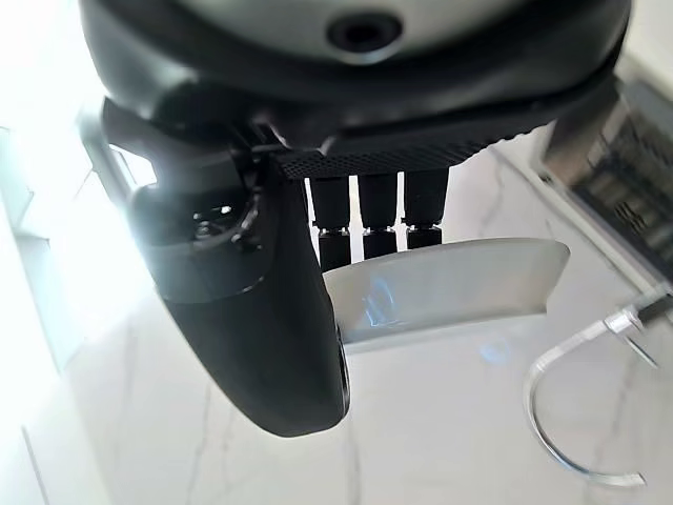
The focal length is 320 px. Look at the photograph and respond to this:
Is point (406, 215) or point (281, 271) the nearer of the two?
point (281, 271)

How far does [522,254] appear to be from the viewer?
129 mm

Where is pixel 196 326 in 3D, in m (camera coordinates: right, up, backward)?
(-0.028, -0.013, -0.063)

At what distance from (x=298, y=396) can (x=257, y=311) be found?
2.7cm

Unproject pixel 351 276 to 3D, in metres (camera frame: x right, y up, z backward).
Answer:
(0.006, -0.005, -0.116)

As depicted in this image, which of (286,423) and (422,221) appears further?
(422,221)

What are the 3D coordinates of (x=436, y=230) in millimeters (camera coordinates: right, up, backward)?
(47, 14, -147)

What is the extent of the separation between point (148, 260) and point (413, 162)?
0.068m

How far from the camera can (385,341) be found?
0.412ft

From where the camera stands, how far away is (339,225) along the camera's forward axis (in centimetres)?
14.8

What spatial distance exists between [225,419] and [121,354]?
45.6 cm

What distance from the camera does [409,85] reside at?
4.7 cm

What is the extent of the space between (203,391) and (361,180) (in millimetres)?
921

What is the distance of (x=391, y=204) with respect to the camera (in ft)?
0.466

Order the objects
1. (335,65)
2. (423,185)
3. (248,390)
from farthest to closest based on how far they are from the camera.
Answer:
1. (423,185)
2. (248,390)
3. (335,65)

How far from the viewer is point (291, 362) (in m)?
0.072

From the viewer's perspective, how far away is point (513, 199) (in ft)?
2.134

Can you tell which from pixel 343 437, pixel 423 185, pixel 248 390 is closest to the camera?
pixel 248 390

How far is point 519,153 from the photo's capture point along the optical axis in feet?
1.859

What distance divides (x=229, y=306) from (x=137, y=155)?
0.098 feet

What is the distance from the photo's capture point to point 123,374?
3.313 feet

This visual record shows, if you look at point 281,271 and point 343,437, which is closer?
point 281,271

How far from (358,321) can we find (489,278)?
55 mm
